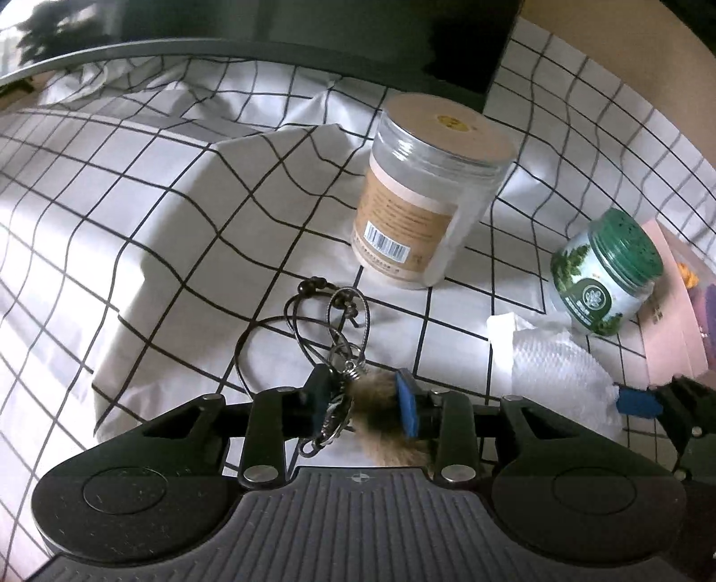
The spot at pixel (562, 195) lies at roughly 0.28 m from the camera.
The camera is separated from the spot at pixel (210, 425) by 0.07 m.
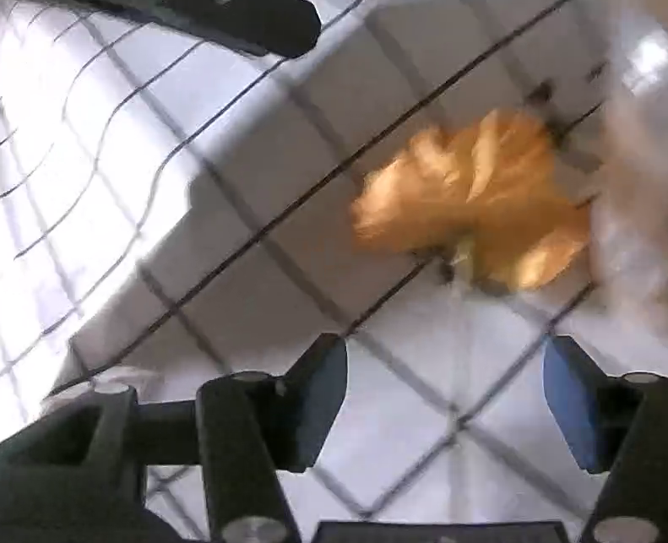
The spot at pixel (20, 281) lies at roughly 0.24 m from the camera.
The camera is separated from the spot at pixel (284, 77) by 0.20 m.
